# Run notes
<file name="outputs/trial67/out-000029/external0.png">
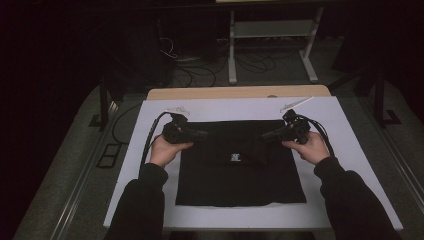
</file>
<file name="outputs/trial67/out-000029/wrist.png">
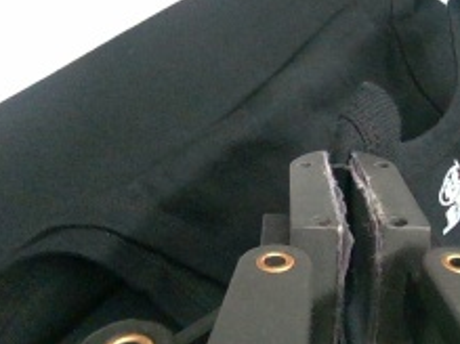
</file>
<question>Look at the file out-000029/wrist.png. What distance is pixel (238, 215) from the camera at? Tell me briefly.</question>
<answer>The z-distance from the camera to pixel (238, 215) is 19.7 cm.</answer>
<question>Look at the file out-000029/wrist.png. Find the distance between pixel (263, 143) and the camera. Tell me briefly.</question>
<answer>The image puts pixel (263, 143) at a depth of 22.0 cm.</answer>
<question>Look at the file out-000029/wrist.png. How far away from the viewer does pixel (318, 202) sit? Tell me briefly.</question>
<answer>Pixel (318, 202) has a depth from the camera of 9.2 cm.</answer>
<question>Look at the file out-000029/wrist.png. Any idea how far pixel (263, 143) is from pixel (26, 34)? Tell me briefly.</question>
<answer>As the crow flies, pixel (263, 143) to pixel (26, 34) is 12.3 cm.</answer>
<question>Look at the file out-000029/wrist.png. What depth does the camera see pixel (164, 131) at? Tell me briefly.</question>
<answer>In camera coordinates, pixel (164, 131) has a depth of 21.4 cm.</answer>
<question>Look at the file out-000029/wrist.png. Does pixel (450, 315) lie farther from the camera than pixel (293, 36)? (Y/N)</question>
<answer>N.</answer>
